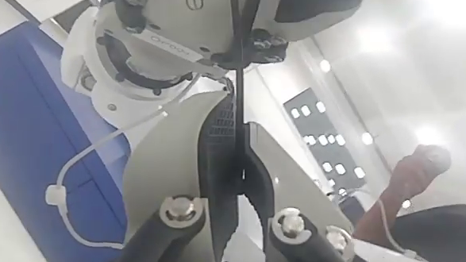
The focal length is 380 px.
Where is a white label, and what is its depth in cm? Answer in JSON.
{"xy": [155, 39], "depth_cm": 18.6}
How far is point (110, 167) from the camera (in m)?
0.736
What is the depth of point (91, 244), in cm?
63.6
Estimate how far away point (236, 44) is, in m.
0.172
